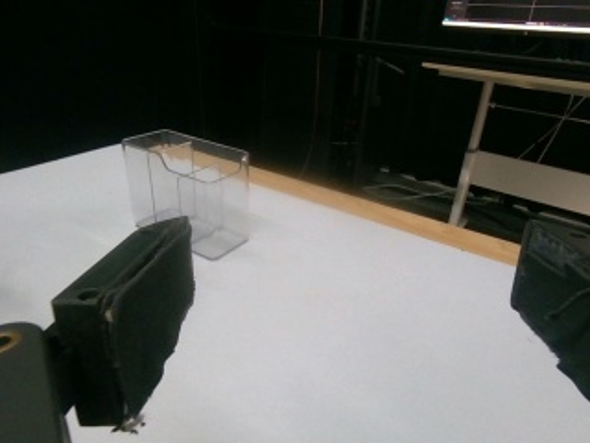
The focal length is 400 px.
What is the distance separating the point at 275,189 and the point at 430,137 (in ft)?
5.59

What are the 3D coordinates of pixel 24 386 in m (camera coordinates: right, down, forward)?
(-0.035, 0.022, 0.054)

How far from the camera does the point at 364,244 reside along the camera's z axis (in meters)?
0.46

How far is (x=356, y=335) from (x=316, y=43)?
1008 mm

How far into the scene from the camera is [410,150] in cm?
218.8

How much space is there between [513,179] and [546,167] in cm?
12.6

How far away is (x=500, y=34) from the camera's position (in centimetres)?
141.2

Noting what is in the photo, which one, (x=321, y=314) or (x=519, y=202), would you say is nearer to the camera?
(x=321, y=314)

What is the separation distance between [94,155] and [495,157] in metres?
1.44

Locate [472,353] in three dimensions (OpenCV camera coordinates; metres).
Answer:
(0.141, 0.105, 0.311)

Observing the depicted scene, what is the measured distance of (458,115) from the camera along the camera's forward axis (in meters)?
1.98

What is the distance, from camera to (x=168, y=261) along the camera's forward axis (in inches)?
3.37

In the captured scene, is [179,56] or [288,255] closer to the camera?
[288,255]

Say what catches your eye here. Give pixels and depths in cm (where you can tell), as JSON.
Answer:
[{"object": "clear box", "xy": [188, 189]}, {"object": "bare table", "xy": [338, 312], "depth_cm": 34.9}]

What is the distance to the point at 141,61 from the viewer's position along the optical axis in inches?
52.16

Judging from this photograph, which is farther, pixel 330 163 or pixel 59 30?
pixel 330 163

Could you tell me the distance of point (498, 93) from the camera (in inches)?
66.35

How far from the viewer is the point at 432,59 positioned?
3.277 feet
